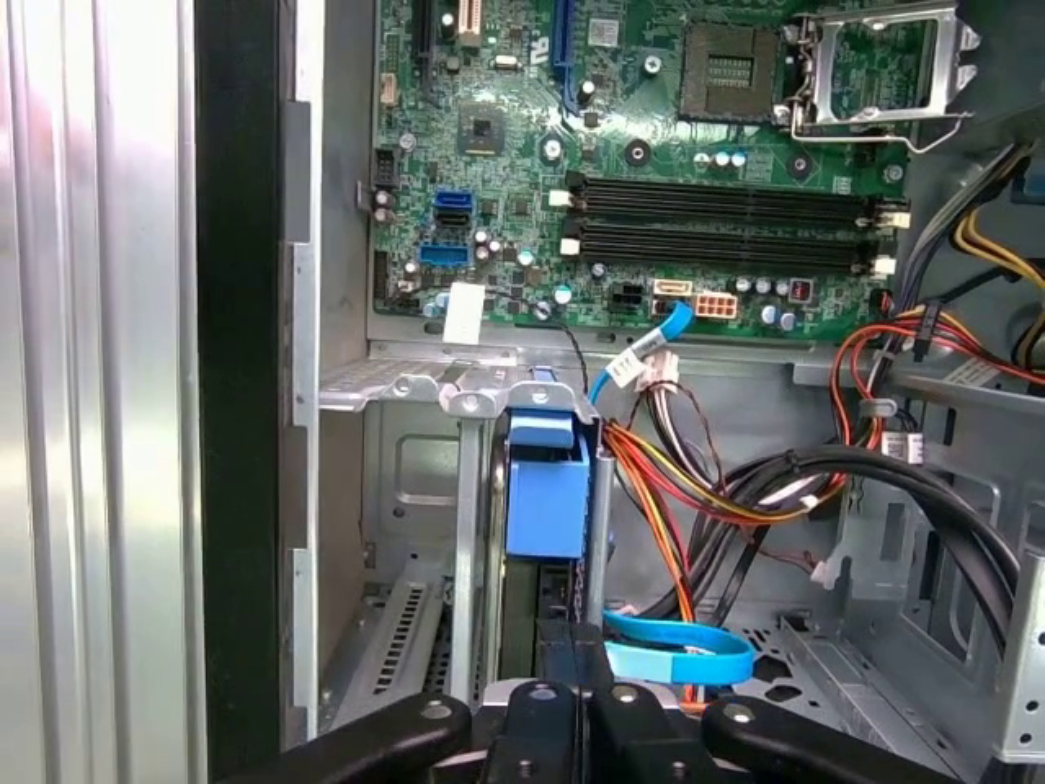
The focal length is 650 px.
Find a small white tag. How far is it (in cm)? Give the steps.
Location: (462, 325)
Opposite edges: (460, 344), (468, 282)
Size in pixels = √((468 − 460)² + (344 − 282)²) = 63 px
Physical size ≈ 2.4 cm
Depth = focal length × physical size ÷ size in pixels = 650 × 2.4 ÷ 63 = 24.8 cm
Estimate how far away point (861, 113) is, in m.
0.28
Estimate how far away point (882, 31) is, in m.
0.28
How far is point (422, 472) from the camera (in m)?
0.33
